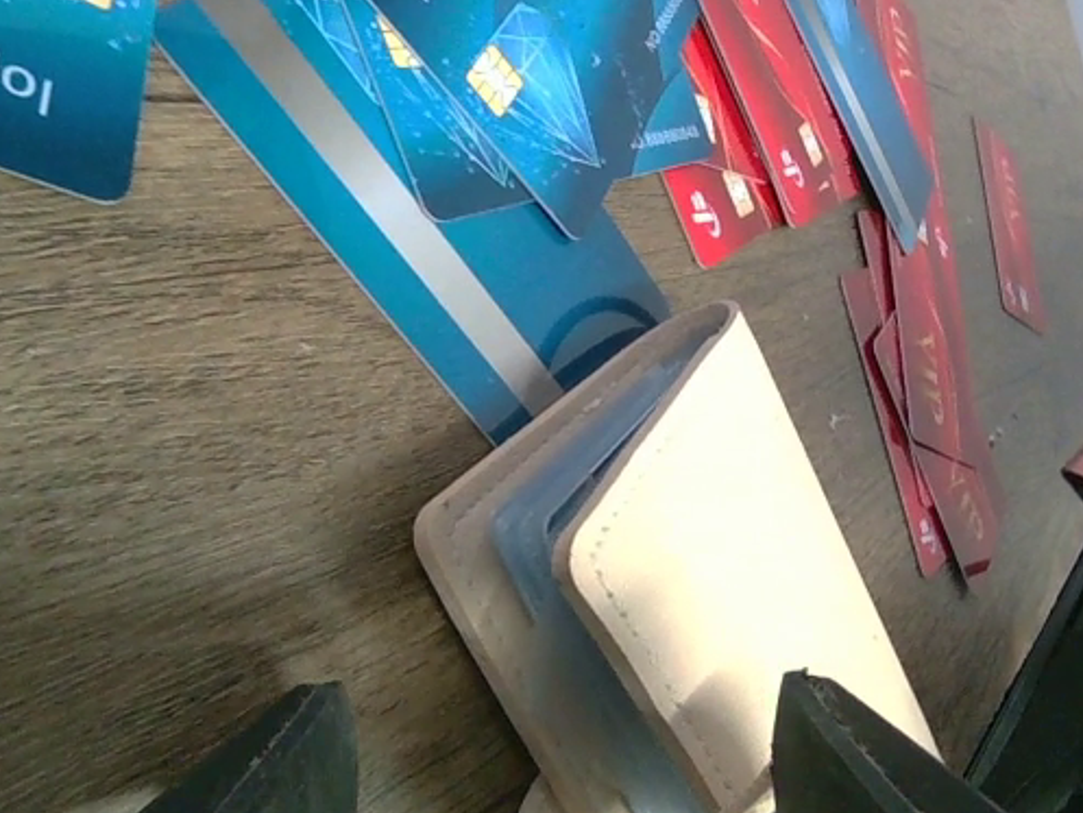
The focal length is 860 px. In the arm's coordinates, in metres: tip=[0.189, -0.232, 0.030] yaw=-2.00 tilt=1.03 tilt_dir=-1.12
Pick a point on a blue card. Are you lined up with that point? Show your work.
Blue card: at (840, 42)
Going straight down, the gripper lands at: (435, 725)
Error right in the image ≈ 0.135 m
Error up in the image ≈ 0.182 m
Image right, in the arm's axes = (cos(yaw), sin(yaw)) = (cos(-2.00), sin(-2.00)) = (-0.416, -0.909)
Image up, in the arm's axes = (-sin(yaw), cos(yaw)) = (0.909, -0.416)
Move = error right × image right + error up × image up = 0.135 × (-0.416, -0.909) + 0.182 × (0.909, -0.416) = (0.109, -0.198) m
Goal = tip + move = (0.189, -0.232) + (0.109, -0.198) = (0.298, -0.430) m
Length of the move = √(0.109² + (-0.198)²) = 0.226 m
Lined up (within 0.02 m)? 0.226 ≥ 0.02, so no
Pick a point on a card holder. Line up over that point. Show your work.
Card holder: at (641, 561)
Going straight down, the gripper lands at: (435, 725)
Error right in the image ≈ 0.011 m
Error up in the image ≈ 0.019 m
Image right, in the arm's axes = (cos(yaw), sin(yaw)) = (cos(-2.00), sin(-2.00)) = (-0.416, -0.909)
Image up, in the arm's axes = (-sin(yaw), cos(yaw)) = (0.909, -0.416)
Move = error right × image right + error up × image up = 0.011 × (-0.416, -0.909) + 0.019 × (0.909, -0.416) = (0.013, -0.018) m
Goal = tip + move = (0.189, -0.232) + (0.013, -0.018) = (0.202, -0.250) m
Length of the move = √(0.013² + (-0.018)²) = 0.022 m
Lined up to begin with (within 0.02 m)? 0.022 ≥ 0.02, so no
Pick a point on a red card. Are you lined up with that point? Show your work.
Red card: at (1018, 282)
Going straight down, the gripper lands at: (435, 725)
Error right in the image ≈ 0.295 m
Error up in the image ≈ 0.160 m
Image right, in the arm's axes = (cos(yaw), sin(yaw)) = (cos(-2.00), sin(-2.00)) = (-0.416, -0.909)
Image up, in the arm's axes = (-sin(yaw), cos(yaw)) = (0.909, -0.416)
Move = error right × image right + error up × image up = 0.295 × (-0.416, -0.909) + 0.160 × (0.909, -0.416) = (0.023, -0.335) m
Goal = tip + move = (0.189, -0.232) + (0.023, -0.335) = (0.212, -0.567) m
Length of the move = √(0.023² + (-0.335)²) = 0.336 m
Lined up (within 0.02 m)? 0.336 ≥ 0.02, so no
